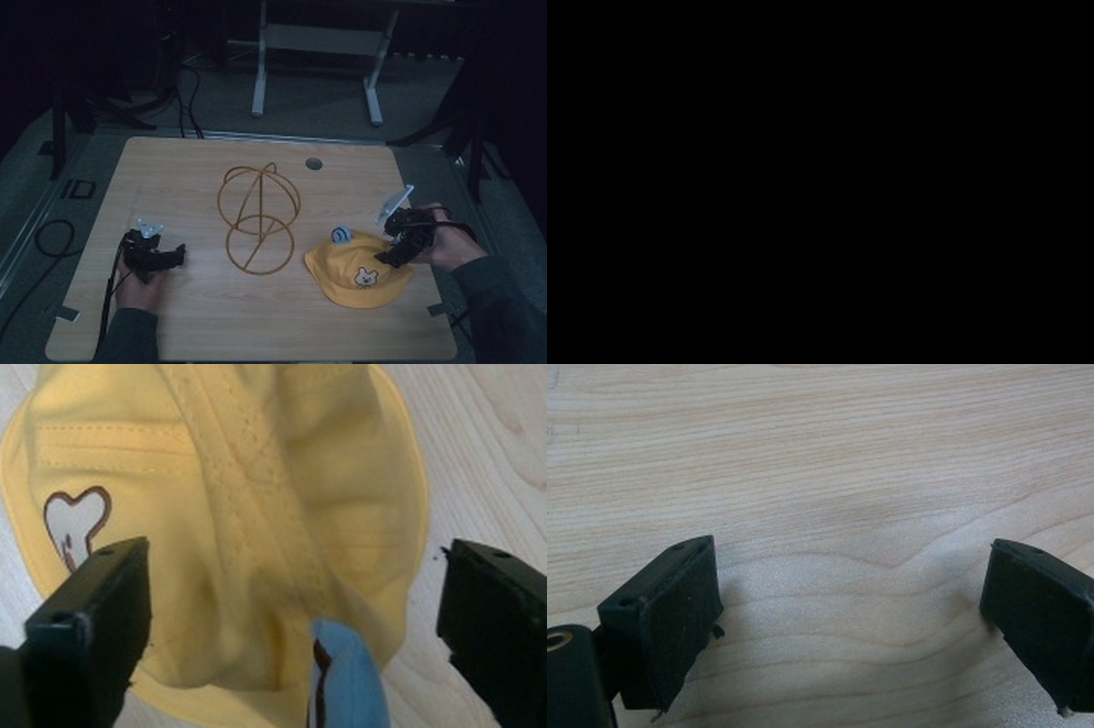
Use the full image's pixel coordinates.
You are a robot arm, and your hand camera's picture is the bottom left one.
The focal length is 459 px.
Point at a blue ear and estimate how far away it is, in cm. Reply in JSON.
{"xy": [346, 724], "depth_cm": 9.0}
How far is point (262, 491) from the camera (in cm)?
10.5
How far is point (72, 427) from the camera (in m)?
0.138
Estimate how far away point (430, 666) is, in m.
0.243
